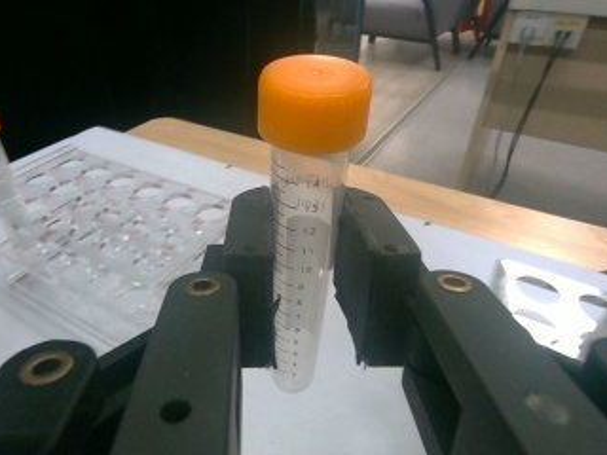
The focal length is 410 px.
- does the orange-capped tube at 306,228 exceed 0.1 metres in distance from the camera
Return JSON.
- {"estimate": false}
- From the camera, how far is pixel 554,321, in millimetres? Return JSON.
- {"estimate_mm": 171}
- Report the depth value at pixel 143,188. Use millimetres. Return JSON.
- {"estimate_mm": 249}
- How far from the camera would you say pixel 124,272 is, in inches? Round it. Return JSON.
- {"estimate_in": 7}
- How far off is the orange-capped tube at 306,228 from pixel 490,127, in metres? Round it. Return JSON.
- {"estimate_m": 1.48}
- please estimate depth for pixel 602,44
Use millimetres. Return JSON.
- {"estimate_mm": 1142}
